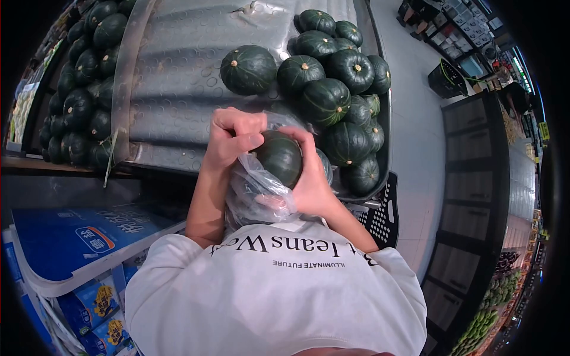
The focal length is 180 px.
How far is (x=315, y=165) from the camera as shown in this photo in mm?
228

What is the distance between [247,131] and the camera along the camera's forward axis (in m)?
0.195

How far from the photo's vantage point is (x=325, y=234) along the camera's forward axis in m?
0.278

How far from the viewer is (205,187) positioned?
0.907 feet

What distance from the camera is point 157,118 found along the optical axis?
1.208 feet

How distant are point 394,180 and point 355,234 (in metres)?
0.815

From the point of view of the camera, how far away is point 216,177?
269mm

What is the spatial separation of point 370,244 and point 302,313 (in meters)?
0.229

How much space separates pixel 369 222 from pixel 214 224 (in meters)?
1.009

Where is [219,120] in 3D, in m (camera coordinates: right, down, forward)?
(-0.066, -0.079, 0.197)

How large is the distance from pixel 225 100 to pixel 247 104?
0.051 metres

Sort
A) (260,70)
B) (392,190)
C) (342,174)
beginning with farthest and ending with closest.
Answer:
(392,190) → (342,174) → (260,70)

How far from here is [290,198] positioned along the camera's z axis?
0.713ft

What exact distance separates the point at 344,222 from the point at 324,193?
0.067m

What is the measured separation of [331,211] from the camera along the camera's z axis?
0.850 ft

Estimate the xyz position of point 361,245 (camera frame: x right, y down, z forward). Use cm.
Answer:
(15.5, 10.5, 29.2)

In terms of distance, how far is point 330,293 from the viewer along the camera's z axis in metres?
0.177

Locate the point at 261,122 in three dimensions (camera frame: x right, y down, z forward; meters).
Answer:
(-0.019, -0.085, 0.228)

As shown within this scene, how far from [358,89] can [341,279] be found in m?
0.323

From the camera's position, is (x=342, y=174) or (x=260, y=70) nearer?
(x=260, y=70)

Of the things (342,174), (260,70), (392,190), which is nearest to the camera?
(260,70)

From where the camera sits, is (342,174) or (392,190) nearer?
(342,174)
